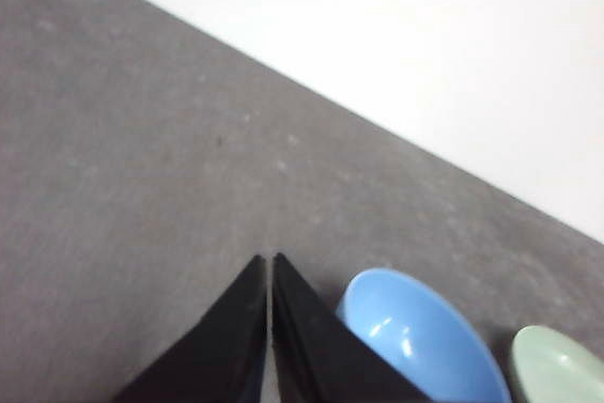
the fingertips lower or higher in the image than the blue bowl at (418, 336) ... higher
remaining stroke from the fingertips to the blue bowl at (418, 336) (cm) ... 21
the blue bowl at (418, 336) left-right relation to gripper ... right
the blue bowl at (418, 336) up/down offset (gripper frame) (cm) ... 20 down
